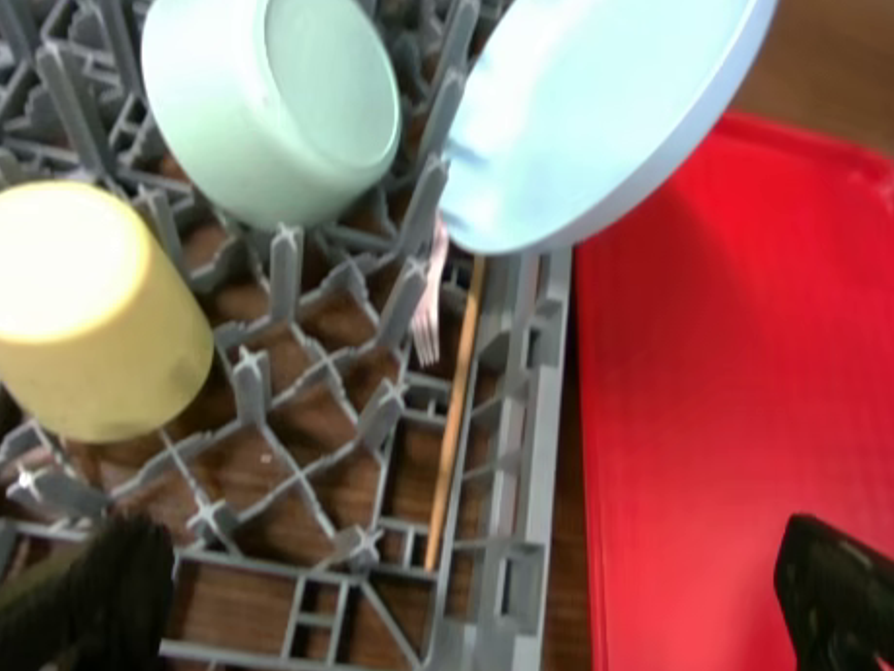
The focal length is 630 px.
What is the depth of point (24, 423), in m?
0.267
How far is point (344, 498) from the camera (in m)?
0.298
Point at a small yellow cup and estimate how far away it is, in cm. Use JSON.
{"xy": [70, 300], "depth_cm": 18.4}
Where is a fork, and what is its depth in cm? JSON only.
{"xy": [424, 331], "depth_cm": 31.3}
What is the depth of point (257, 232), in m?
0.307
